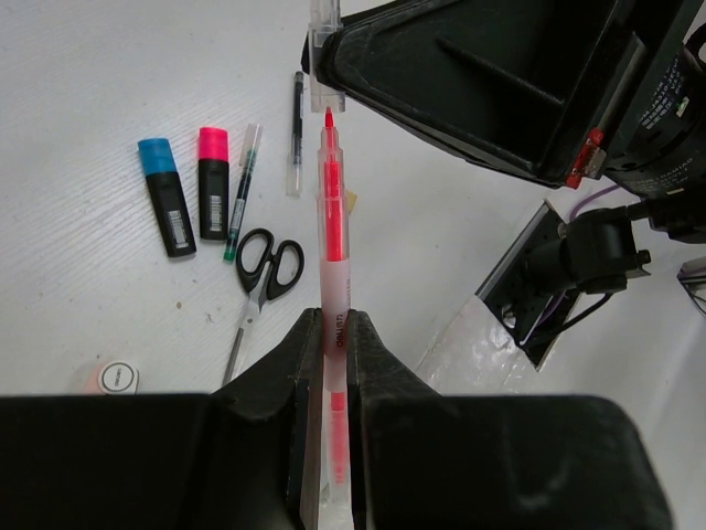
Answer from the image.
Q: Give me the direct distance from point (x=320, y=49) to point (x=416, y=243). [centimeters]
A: roughly 38.7 centimeters
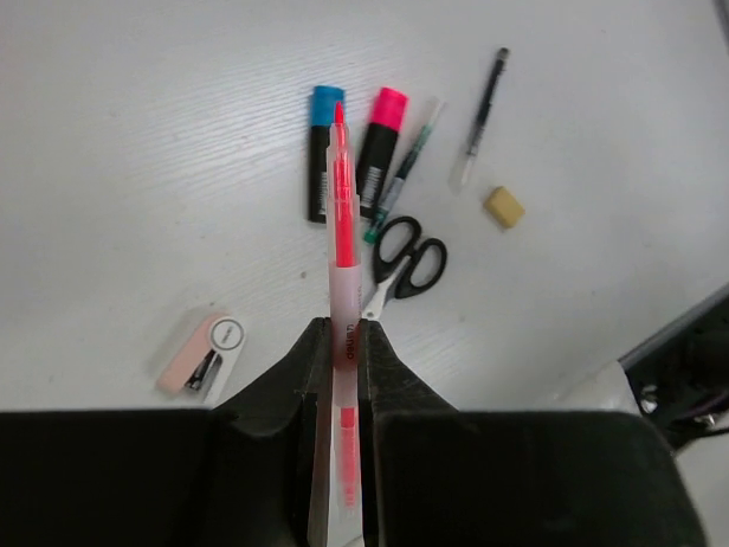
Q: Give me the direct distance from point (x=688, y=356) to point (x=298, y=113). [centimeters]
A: roughly 45.5 centimeters
